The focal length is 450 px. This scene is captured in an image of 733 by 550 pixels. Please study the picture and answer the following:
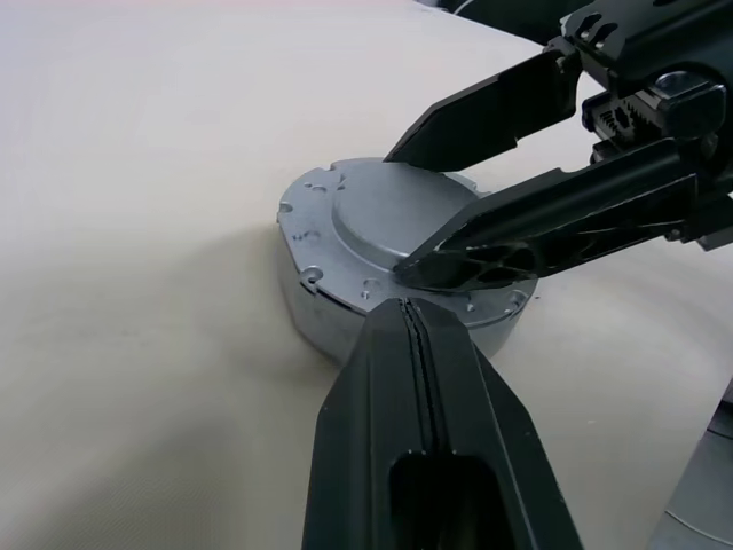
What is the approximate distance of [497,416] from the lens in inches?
2.39

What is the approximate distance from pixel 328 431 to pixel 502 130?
139 mm

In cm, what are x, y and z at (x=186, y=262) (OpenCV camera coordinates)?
(-6.7, -0.6, 17.1)

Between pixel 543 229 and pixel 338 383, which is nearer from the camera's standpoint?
pixel 338 383

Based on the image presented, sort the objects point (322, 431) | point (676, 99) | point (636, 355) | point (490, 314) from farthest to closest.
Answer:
point (636, 355) > point (490, 314) > point (676, 99) > point (322, 431)

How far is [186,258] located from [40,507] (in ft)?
0.303

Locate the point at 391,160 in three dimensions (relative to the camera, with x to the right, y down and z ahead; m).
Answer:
(0.011, -0.045, 0.174)

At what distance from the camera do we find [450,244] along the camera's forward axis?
117mm

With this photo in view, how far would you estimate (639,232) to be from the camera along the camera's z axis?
0.360 ft

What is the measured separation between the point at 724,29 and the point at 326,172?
12.0 cm

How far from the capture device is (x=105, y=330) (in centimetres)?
14.2

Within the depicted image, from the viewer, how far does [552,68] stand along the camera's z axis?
0.151m

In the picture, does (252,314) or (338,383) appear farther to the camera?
(252,314)

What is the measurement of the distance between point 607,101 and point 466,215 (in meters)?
0.066

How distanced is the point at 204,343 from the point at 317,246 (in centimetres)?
4.8

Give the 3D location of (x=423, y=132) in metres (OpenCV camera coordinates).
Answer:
(0.022, -0.054, 0.167)

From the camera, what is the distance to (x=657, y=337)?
187 mm

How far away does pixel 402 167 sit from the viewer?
170 millimetres

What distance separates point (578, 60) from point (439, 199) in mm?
62

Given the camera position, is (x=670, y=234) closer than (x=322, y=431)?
No

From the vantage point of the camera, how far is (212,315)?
0.154 metres

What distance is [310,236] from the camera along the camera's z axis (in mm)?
146

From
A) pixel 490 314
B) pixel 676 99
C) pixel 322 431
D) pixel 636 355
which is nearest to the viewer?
pixel 322 431
